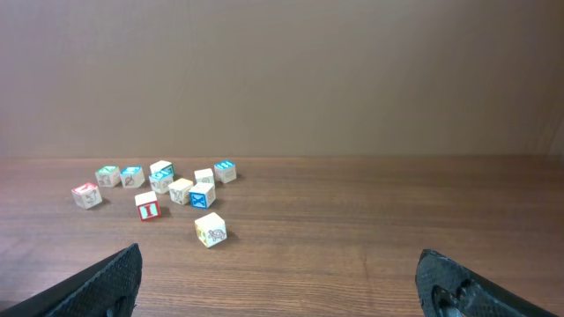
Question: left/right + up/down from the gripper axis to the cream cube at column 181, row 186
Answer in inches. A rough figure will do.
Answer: Left 6 in, down 7 in

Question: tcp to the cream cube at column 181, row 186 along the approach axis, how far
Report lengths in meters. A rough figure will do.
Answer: 0.34 m

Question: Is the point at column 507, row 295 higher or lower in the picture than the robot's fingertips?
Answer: Lower

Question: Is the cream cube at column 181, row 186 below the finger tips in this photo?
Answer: No

